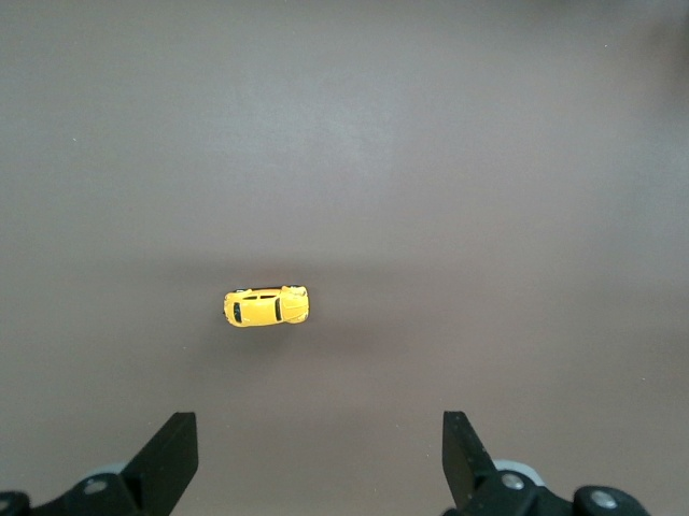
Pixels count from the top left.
Operator: How far off is point column 14, row 245 from whoever took this picture? I need it in centimetres.
Robot: 50.4 centimeters
Operator: Which of point column 39, row 182 and point column 571, row 220 is the camera farther from?
Robot: point column 571, row 220
Operator: Where along the depth axis is point column 552, row 231, counting from the camera? I need it in centimetres.
Robot: 57.1 centimeters
Operator: How far away does point column 478, row 43 sit from the point where this was shot? I need it in centimetres.
Robot: 51.9 centimeters
Operator: Roughly how far is point column 571, row 220 from point column 552, row 231 in the actual scene? I need it in centimetres.
Robot: 3.0 centimeters
Operator: Depth reading at point column 536, row 311? I need it in centimetres.
Robot: 58.9 centimeters
Operator: Tell me the distance from the viewpoint to point column 613, row 213. I need it in centimetres.
Robot: 57.6 centimeters
Operator: Roughly how far is point column 14, row 245 from point column 613, row 213 in the actual scene? I need it in centimetres.
Robot: 78.0 centimeters
